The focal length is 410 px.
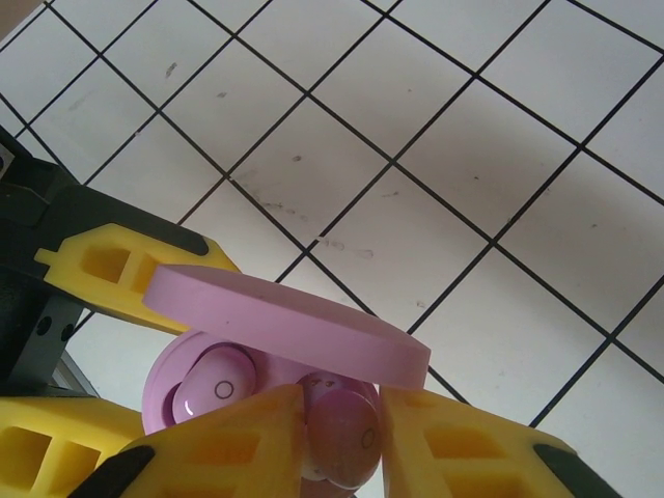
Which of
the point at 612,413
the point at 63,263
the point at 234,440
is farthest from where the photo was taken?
the point at 612,413

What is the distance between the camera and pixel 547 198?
0.993 ft

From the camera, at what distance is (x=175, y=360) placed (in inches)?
3.93

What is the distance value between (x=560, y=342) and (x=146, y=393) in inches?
10.76

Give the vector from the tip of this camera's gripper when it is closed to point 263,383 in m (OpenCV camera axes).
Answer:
(-0.019, -0.003, 0.005)

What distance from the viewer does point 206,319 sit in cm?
6.7

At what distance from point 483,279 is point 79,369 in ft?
1.079

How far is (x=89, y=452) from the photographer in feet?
0.313

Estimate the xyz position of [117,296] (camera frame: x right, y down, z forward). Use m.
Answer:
(-0.053, 0.011, 0.102)

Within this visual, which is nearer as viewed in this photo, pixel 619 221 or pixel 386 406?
pixel 386 406

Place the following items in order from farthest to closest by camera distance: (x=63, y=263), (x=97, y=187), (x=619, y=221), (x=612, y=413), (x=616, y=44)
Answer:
(x=97, y=187) → (x=616, y=44) → (x=619, y=221) → (x=612, y=413) → (x=63, y=263)

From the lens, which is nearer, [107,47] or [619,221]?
[619,221]

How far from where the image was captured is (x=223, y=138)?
0.360 m

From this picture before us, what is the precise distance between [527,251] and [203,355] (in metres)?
0.263

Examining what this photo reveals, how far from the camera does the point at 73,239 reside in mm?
100

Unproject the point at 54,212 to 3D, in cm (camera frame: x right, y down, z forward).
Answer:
(-6.8, -1.0, 10.0)

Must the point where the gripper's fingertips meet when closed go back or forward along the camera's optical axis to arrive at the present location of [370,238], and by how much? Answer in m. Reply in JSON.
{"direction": "forward", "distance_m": 0.225}

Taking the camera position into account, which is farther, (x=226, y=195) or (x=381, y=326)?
(x=226, y=195)

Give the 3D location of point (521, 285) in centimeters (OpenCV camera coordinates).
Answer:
(13.6, 2.3, 29.2)

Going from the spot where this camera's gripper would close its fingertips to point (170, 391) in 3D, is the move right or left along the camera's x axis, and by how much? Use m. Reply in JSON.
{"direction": "left", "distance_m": 0.041}

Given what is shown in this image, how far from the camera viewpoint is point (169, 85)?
0.383m

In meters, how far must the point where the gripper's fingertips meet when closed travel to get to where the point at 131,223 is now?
0.070

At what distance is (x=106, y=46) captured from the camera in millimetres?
407

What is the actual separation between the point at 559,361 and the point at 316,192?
0.708ft

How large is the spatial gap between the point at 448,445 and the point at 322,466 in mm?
27

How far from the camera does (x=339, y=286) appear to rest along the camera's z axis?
0.314m

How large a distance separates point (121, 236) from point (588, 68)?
0.363 m
